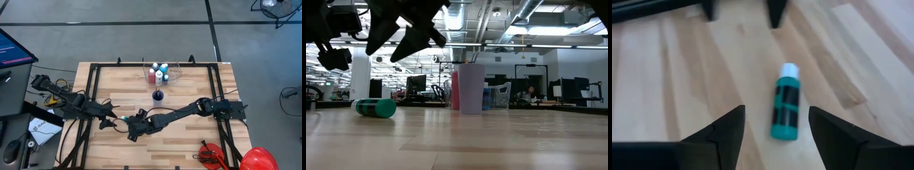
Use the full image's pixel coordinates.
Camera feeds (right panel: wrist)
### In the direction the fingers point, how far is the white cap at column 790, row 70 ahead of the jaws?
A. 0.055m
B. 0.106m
B

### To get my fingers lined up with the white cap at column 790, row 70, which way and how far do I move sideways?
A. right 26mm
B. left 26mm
A

